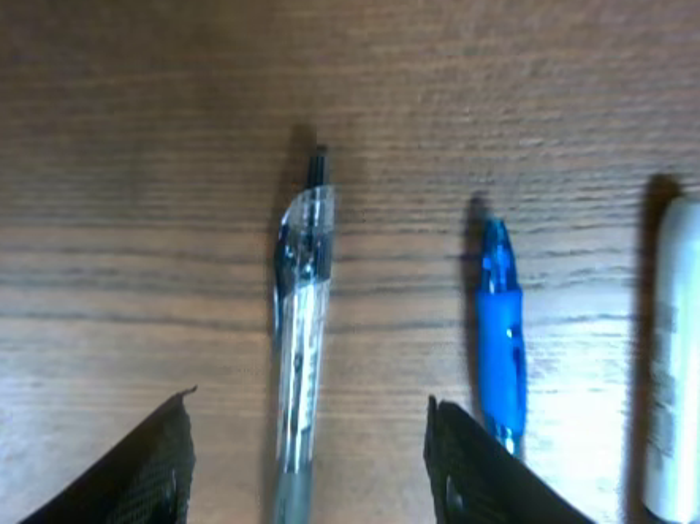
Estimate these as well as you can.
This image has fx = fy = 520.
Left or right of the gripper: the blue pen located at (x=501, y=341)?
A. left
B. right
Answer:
B
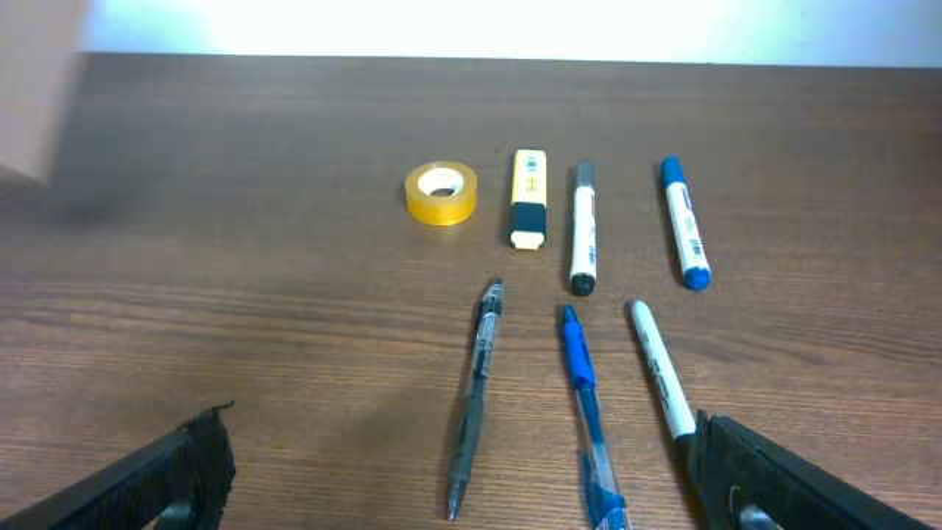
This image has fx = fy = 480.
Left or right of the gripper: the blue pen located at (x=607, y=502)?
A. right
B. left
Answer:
A
